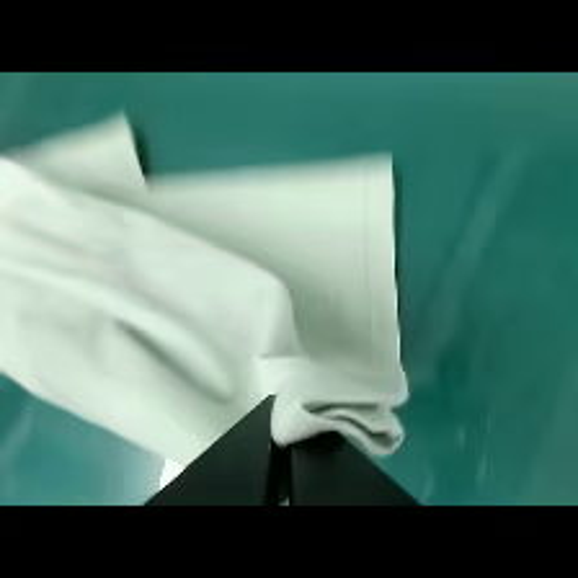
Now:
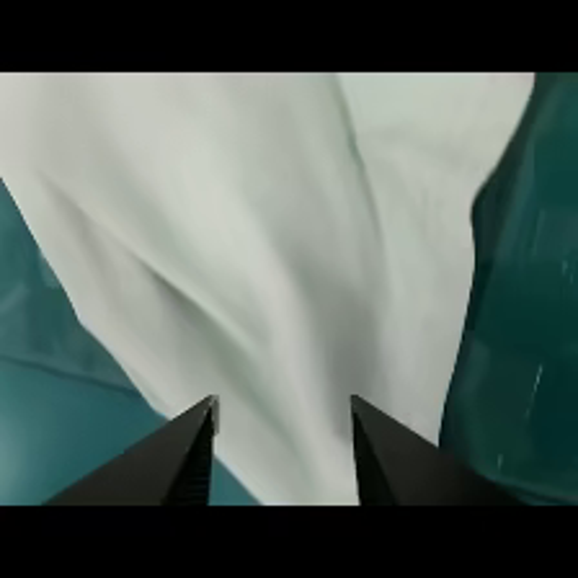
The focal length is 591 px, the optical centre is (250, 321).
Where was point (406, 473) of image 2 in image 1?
on the gripper
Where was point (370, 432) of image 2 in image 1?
on the gripper
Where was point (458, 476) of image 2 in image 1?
on the gripper
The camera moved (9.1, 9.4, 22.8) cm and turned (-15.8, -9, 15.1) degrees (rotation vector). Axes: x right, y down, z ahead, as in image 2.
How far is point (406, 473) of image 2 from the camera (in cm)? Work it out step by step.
Same point in image 1: it moves with the camera, so can't triangulate
Depth ≈ 12.8 cm
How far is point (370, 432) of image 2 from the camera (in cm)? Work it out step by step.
Same point in image 1: it moves with the camera, so can't triangulate
Depth ≈ 15.6 cm
